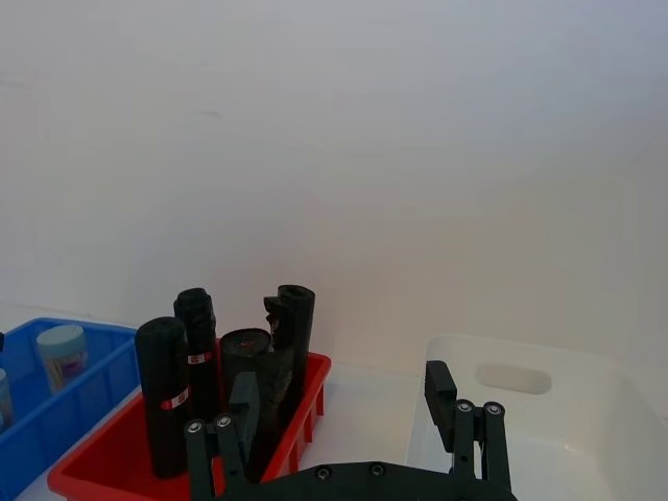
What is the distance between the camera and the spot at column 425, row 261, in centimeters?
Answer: 53.2
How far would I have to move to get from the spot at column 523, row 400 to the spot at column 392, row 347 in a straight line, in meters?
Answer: 0.182
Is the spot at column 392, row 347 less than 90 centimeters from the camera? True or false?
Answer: True
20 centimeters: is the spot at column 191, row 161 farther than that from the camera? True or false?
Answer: True
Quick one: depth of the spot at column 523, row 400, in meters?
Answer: 0.458
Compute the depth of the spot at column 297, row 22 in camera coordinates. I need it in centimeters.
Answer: 49.0
